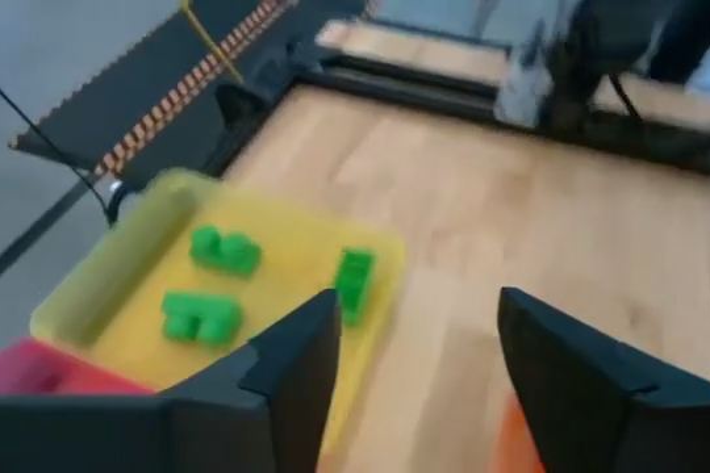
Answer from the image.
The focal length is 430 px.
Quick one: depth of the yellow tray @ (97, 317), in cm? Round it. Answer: 35 cm
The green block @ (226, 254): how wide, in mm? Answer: 34 mm
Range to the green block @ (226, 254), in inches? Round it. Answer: 15 in
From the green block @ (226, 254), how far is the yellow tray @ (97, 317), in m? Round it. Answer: 0.12 m
